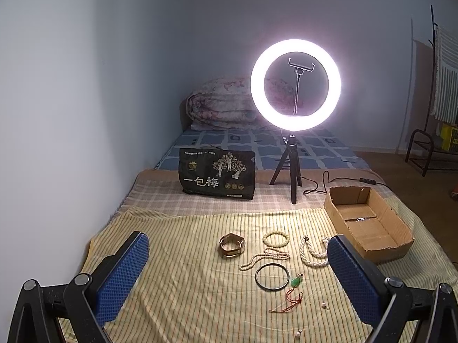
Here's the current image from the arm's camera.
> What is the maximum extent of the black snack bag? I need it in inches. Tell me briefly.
Probably 10 in.
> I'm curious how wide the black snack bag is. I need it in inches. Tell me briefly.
That'd be about 6 in.
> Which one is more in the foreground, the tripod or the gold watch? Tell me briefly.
The gold watch is nearer the lens.
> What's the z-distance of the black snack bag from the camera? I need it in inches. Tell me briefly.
25 in or so.
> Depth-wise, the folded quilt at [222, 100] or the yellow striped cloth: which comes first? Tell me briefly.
The yellow striped cloth is closest.
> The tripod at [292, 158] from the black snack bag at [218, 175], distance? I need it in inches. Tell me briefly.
Approximately 9 in.
